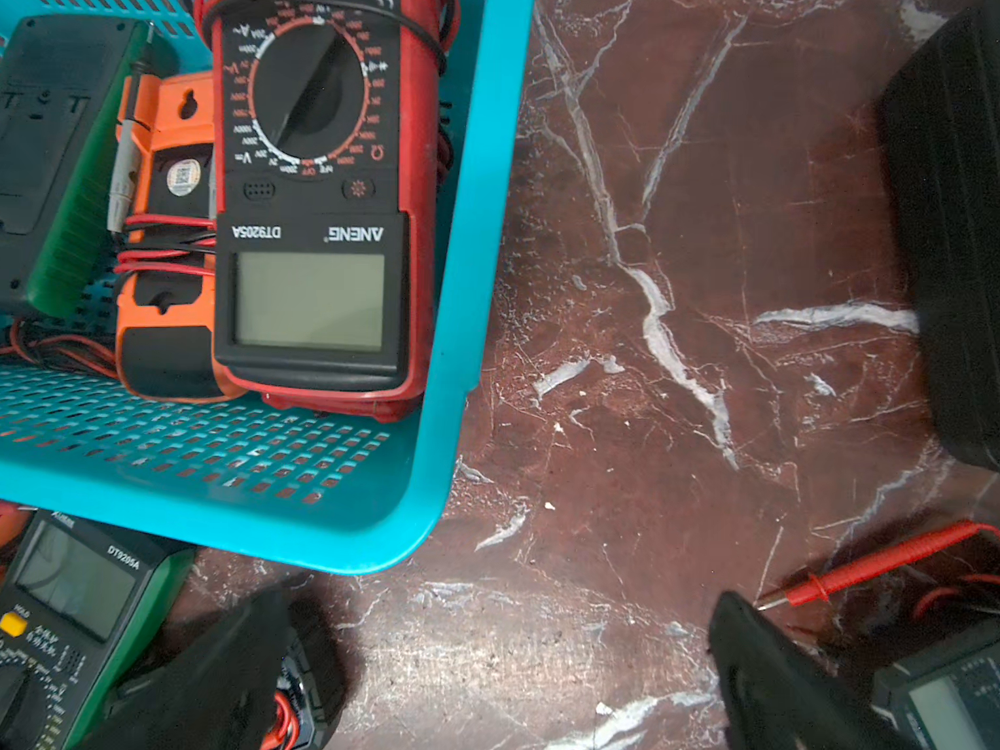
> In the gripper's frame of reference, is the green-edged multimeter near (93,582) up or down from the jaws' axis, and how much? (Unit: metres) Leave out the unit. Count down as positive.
0.123
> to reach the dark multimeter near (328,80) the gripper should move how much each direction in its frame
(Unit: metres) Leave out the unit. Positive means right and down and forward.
-0.061, -0.102, 0.124
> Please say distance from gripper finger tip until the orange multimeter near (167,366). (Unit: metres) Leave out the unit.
0.213
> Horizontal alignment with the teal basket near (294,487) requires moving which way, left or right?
left
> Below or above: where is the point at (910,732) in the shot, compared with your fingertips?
below
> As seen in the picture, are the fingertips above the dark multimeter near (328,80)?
no
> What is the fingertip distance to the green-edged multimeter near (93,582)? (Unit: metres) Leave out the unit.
0.273
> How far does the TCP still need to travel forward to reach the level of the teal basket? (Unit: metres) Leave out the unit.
0.071
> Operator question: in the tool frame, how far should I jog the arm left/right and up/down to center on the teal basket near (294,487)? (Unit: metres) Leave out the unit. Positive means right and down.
-0.078, 0.029
